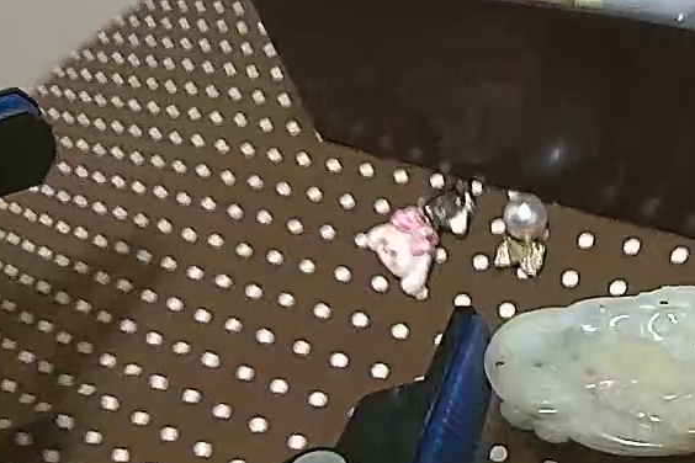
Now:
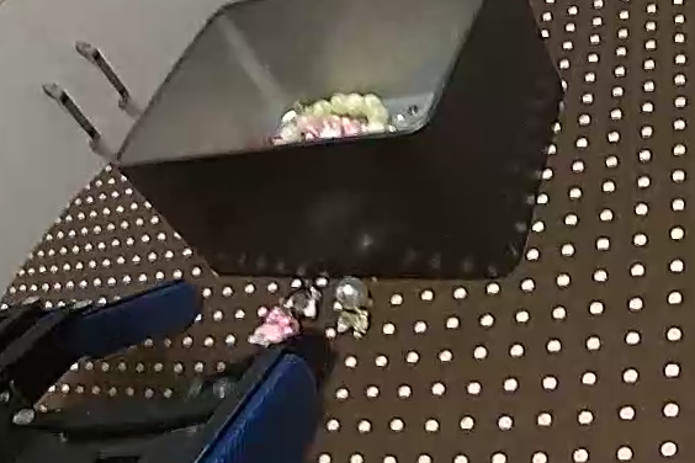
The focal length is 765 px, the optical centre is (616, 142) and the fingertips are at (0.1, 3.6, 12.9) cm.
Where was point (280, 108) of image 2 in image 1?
out of view
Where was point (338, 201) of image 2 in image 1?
[513, 89]
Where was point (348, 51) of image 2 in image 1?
out of view
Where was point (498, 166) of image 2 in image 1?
out of view
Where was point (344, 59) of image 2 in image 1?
out of view
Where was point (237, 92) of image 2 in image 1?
out of view
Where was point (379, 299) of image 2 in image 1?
[560, 234]
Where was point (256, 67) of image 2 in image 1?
out of view
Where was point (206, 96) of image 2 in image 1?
out of view
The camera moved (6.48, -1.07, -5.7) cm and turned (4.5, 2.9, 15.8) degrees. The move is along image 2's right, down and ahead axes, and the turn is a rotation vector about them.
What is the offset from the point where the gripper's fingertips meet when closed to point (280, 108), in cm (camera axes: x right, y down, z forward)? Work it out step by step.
Same point in image 1: out of view, so can't triangulate
Depth ≈ 32.8 cm
Right of the camera ≈ -15.5 cm
Down from the camera ≈ -1.6 cm
Offset = (right, down, depth) - fingertips = (-15.5, -1.6, 32.8) - (0.1, 3.6, 12.9) = (-15.6, -5.2, 19.9) cm
If I closed now, would that point be between the fingertips? no
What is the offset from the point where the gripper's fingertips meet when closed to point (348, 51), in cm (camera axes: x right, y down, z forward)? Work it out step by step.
Same point in image 1: out of view, so can't triangulate
Depth ≈ 30.2 cm
Right of the camera ≈ -11.2 cm
Down from the camera ≈ -3.8 cm
Offset = (right, down, depth) - fingertips = (-11.2, -3.8, 30.2) - (0.1, 3.6, 12.9) = (-11.3, -7.4, 17.3) cm
If I closed now, would that point be between the fingertips? no
